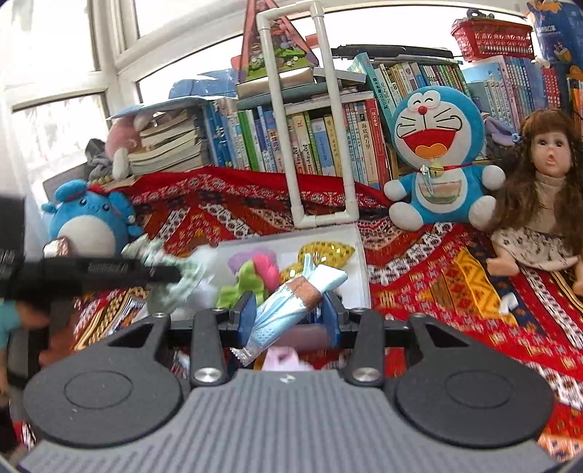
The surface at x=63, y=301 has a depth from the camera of 16.0 centimeters.
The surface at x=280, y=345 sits 25.1 centimeters from the camera.
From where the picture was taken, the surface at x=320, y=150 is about 53.0 centimeters away.
